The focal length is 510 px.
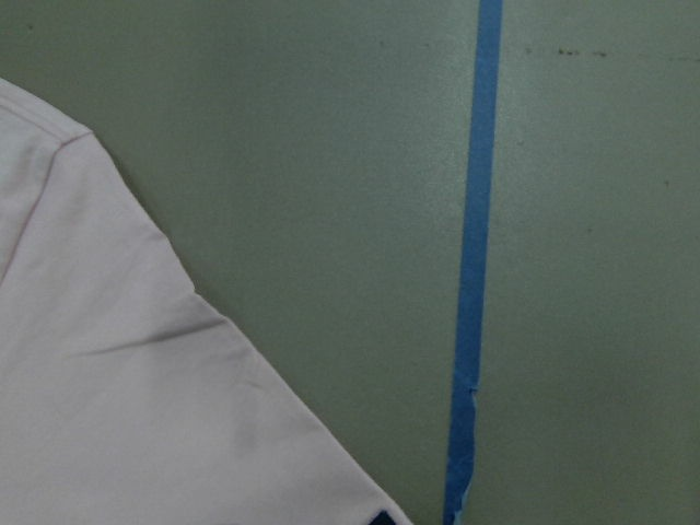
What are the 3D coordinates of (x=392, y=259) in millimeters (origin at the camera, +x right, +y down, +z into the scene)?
(17, 0, 208)

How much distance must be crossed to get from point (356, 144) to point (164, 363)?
0.398 ft

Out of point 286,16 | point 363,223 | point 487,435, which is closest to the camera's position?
point 487,435

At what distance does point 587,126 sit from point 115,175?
8.06 inches

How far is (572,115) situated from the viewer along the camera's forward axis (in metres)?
0.216

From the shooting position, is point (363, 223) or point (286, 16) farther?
point (286, 16)

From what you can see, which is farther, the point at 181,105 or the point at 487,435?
the point at 181,105

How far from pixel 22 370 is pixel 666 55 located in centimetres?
30.4

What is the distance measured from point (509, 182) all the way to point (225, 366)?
13.9 cm

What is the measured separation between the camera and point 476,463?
0.190 m

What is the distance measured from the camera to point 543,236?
0.206 meters

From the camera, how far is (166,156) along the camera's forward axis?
0.733 feet

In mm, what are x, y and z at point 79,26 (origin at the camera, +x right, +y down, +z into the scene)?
(-129, -111, 239)

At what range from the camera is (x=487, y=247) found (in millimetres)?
207

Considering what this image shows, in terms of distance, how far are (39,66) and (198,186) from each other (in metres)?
0.101

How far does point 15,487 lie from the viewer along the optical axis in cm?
19.7

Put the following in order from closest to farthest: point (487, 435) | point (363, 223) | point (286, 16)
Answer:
1. point (487, 435)
2. point (363, 223)
3. point (286, 16)

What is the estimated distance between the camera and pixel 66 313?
0.211 m

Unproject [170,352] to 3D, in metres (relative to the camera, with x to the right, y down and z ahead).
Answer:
(-0.074, 0.037, 0.205)

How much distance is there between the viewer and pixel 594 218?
0.678ft

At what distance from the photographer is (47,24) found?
240 millimetres

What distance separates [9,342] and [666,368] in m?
0.263
